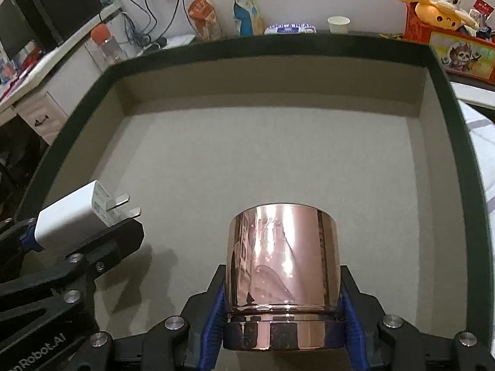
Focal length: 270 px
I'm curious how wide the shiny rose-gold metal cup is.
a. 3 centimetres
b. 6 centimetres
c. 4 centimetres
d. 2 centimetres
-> c. 4 centimetres
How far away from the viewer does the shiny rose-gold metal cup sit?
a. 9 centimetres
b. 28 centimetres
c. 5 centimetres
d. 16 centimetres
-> a. 9 centimetres
